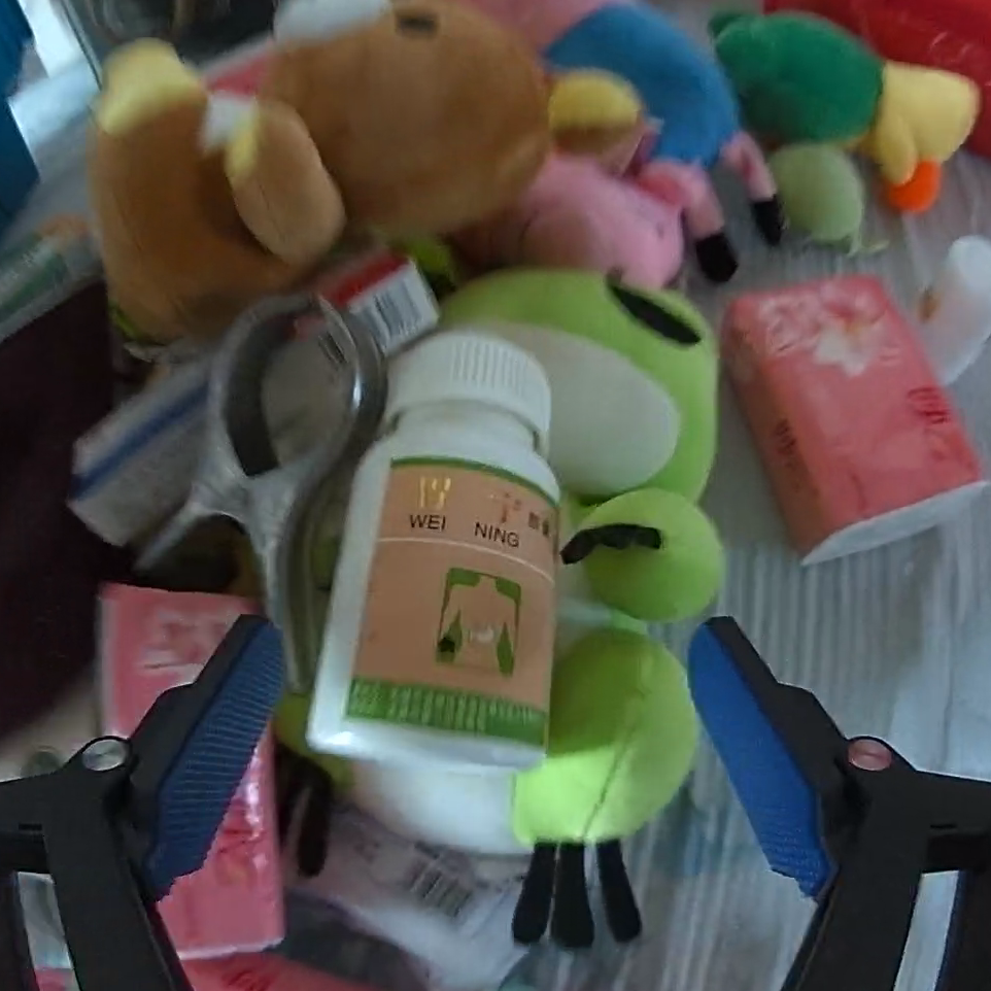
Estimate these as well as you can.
Query: If someone meant to list the green frog plush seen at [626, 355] and the small white bottle seen at [437, 657] from left to right but mistakenly went right to left, which would they name first, the green frog plush or the small white bottle seen at [437, 657]?
Result: the green frog plush
Query: To focus on the green frog plush instead of the small white bottle seen at [437, 657], should a photographer set the lens nearer or farther?
Result: farther
Query: In standard image pixel coordinates, would the check x(the green frog plush) < x(the small white bottle seen at [437, 657]) pass?
Result: no
Query: Suppose a person claims the green frog plush is farther from the lens than the small white bottle seen at [437, 657]. Is that person right or wrong?
Result: right
